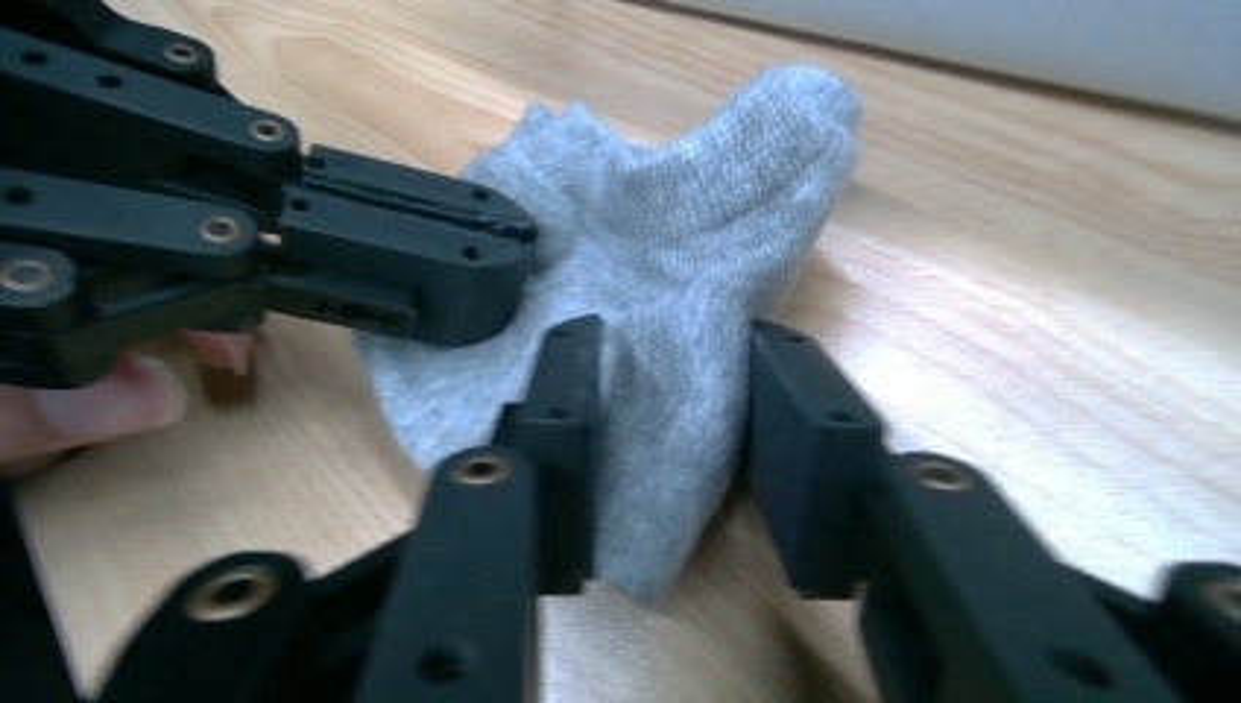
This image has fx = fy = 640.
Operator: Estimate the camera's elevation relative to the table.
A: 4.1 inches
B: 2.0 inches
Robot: A
